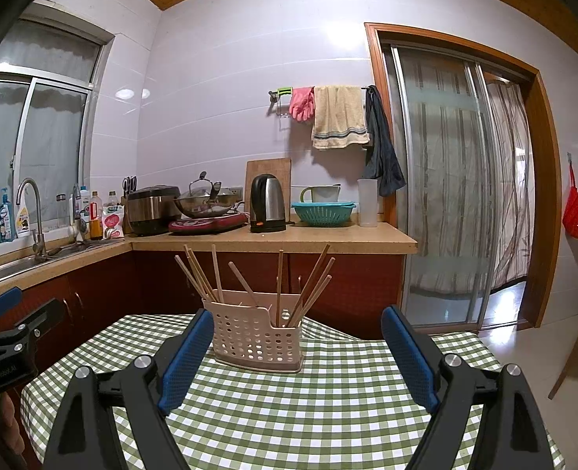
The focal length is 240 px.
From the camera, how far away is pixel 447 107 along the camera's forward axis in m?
1.240

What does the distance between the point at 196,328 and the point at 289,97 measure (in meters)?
1.369

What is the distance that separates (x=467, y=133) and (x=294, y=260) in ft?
5.030

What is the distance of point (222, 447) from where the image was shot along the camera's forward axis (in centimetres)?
22.9

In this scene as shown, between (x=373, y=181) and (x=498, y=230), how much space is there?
3.414 feet

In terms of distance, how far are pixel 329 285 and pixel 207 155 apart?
3.637ft

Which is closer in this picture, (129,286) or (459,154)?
(129,286)

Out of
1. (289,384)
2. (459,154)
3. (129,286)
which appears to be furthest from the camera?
(459,154)

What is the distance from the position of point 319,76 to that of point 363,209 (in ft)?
2.768

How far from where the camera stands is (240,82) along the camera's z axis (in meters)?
1.277

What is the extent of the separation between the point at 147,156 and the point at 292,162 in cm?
108.6

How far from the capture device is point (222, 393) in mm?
349

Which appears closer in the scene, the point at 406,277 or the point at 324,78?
the point at 324,78

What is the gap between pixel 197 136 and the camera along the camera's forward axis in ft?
4.547

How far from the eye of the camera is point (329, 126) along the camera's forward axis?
1.143m

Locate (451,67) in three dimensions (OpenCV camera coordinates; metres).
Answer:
(1.161, -1.249, 1.129)

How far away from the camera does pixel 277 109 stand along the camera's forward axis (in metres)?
1.260

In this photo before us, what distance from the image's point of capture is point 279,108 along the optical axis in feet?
4.120

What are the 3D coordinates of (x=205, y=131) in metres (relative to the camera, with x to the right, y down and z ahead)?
(-0.532, -0.659, 1.368)

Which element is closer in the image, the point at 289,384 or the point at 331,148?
the point at 289,384

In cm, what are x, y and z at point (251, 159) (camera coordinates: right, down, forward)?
(-21.5, -43.2, 133.3)

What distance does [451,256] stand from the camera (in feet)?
4.551

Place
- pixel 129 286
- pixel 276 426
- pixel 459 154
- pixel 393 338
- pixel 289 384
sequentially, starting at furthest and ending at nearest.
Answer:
pixel 459 154, pixel 129 286, pixel 289 384, pixel 276 426, pixel 393 338
